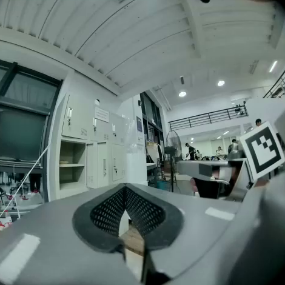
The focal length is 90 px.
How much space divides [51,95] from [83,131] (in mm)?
1201

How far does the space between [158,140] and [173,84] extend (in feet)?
10.918

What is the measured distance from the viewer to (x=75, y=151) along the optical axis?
933mm

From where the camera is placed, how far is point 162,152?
3328 millimetres

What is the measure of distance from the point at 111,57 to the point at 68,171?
6.466 ft

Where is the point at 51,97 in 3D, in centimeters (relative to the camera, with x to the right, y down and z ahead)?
(-149.6, -78.3, 98.9)

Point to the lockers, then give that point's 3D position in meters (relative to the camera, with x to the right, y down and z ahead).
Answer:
(86,147), at (-0.538, 0.051, 0.767)

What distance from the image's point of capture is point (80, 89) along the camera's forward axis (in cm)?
120.0

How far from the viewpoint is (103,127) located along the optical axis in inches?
39.37

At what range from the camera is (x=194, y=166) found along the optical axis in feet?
0.529

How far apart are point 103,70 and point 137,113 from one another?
159.3 cm

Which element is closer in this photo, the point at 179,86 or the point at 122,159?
the point at 122,159

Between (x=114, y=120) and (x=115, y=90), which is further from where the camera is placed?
(x=115, y=90)

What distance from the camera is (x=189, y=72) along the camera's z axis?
1.335m

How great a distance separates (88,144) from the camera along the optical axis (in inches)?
30.72

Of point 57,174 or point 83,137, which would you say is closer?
point 57,174

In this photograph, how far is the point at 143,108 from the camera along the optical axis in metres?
4.067

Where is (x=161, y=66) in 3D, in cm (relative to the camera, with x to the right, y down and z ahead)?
(42.0, -150.4, 152.1)
